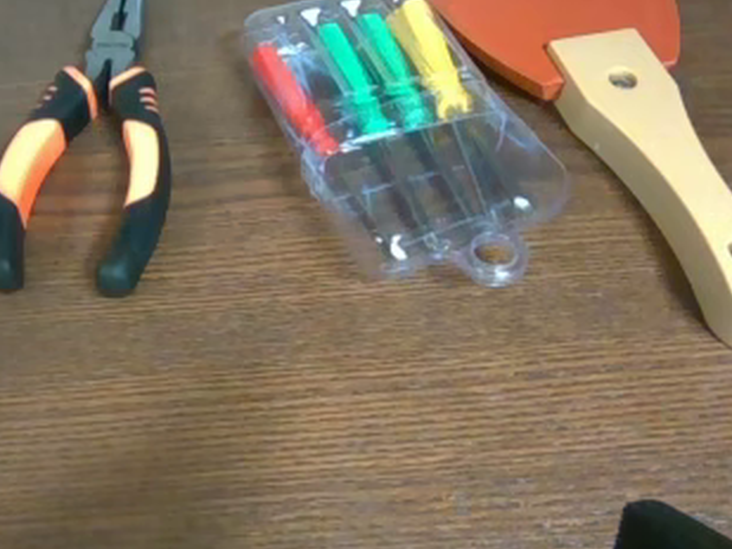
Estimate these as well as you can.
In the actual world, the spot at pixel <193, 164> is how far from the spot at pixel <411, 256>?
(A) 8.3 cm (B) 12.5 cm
A
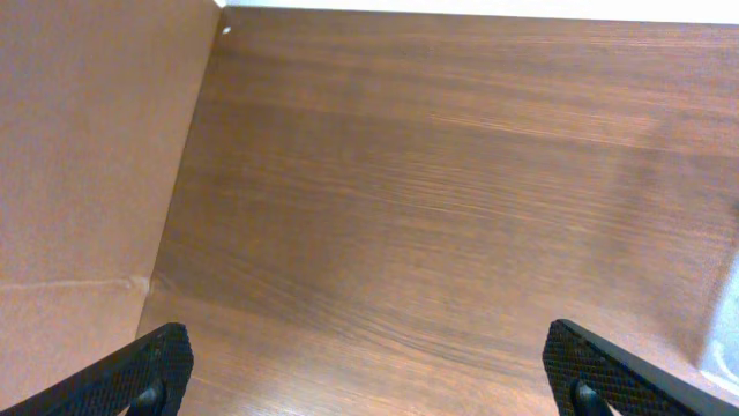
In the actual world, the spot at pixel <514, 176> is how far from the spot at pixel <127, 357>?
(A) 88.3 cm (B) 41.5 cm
B
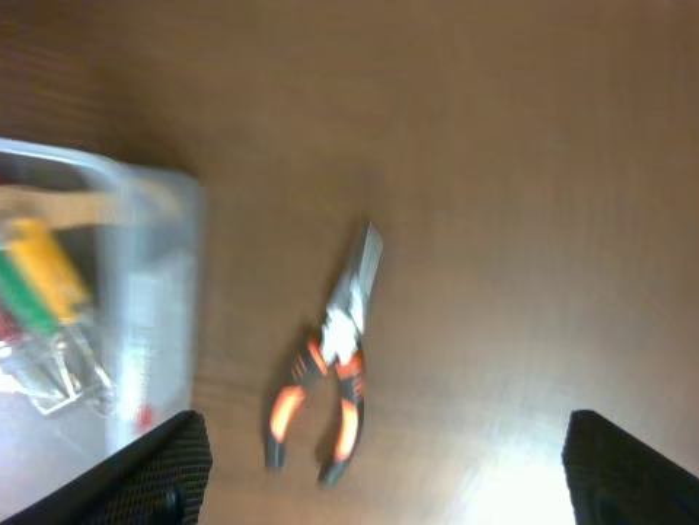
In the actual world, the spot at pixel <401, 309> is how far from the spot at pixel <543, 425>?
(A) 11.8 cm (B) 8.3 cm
A
